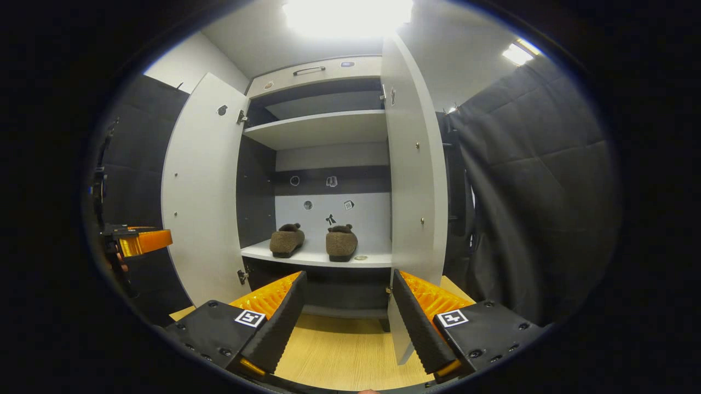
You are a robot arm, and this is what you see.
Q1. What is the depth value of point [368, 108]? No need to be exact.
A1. About 0.63 m from the camera.

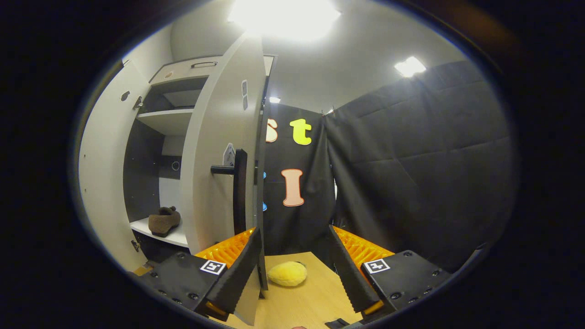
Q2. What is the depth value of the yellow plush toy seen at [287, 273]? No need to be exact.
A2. About 0.58 m from the camera.

